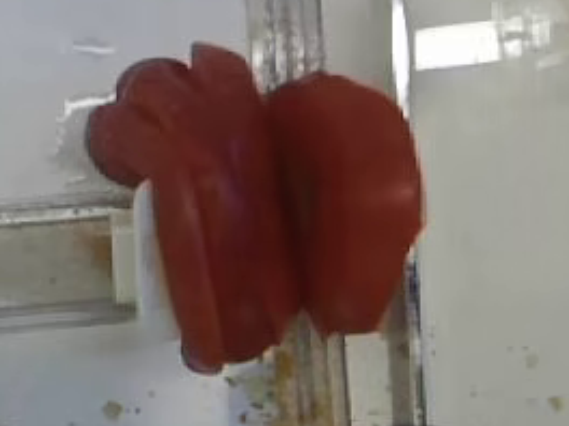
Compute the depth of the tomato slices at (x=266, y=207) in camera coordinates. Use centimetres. 24.7 cm
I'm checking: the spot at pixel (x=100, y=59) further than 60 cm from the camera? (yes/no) no
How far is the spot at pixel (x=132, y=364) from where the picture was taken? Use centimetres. 29.8 cm
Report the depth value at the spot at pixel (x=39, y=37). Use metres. 0.295 m
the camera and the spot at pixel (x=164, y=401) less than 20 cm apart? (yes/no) no
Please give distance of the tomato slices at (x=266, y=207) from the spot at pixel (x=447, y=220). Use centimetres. 8.1 cm
